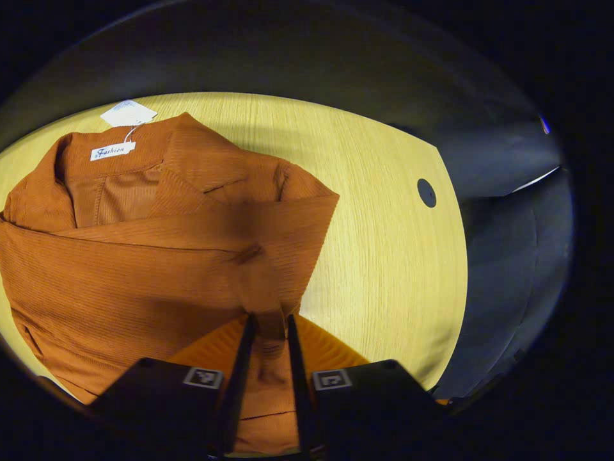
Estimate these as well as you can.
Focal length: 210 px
Hey, which is nearer the camera, the surface at <145, 136> or the surface at <216, 117>?
Answer: the surface at <145, 136>
What's the distance to the surface at <112, 269> from the camera position?
Answer: 10.2cm
Which has the lower depth value, the surface at <387, 160> or the surface at <150, 278>?
Answer: the surface at <150, 278>
Say the depth of the surface at <396, 180>.
Answer: 24.9cm
Does the surface at <399, 180> sit beyond the 30cm mark from the camera? Write 1 for yes and 0 for no.
Answer: 0
Measure the surface at <112, 269> to the surface at <145, 136>, straight line.
Answer: 14.7cm
